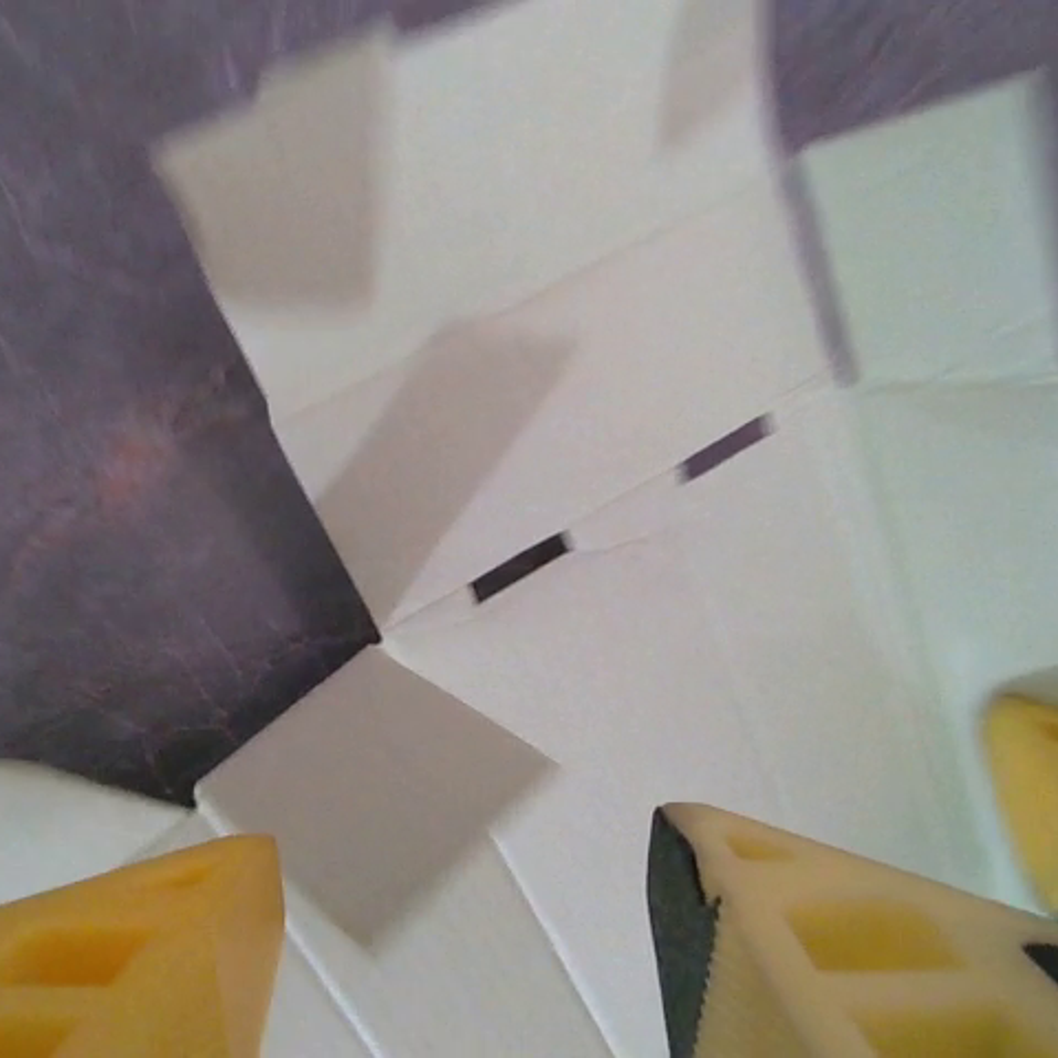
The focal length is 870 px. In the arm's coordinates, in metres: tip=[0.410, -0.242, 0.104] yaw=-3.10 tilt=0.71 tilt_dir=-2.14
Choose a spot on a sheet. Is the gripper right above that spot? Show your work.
Sheet: at (728, 574)
Going straight down, the gripper lands at: (365, 799)
Error right in the image: about 0.076 m
Error up in the image: about 0.033 m
Image right, in the arm's axes = (cos(yaw), sin(yaw)) = (cos(-3.10), sin(-3.10)) = (-0.999, -0.042)
Image up, in the arm's axes = (-sin(yaw), cos(yaw)) = (0.042, -0.999)
Move = error right * image right + error up * image up = 0.076 * (-0.999, -0.042) + 0.033 * (0.042, -0.999) = (-0.075, -0.036) m
Target = tip + move = (0.410, -0.242) + (-0.075, -0.036) = (0.335, -0.278) m
Distance to move = sqrt((-0.075)^2 + (-0.036)^2) = 0.083 m
Lined up (within 0.02 m)? 0.083 >= 0.02, so no
